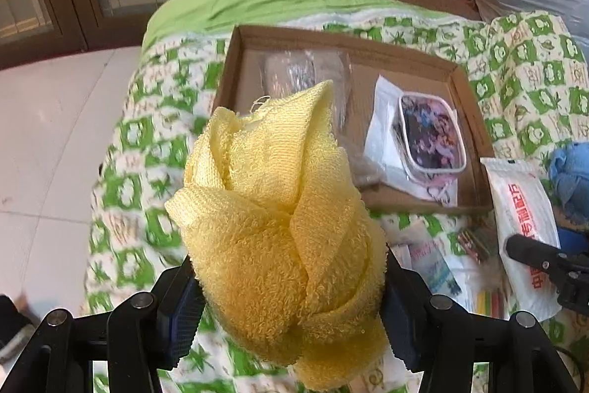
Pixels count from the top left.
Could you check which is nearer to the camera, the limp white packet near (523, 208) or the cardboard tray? limp white packet
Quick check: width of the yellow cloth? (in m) 0.058
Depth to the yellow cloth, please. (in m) 0.087
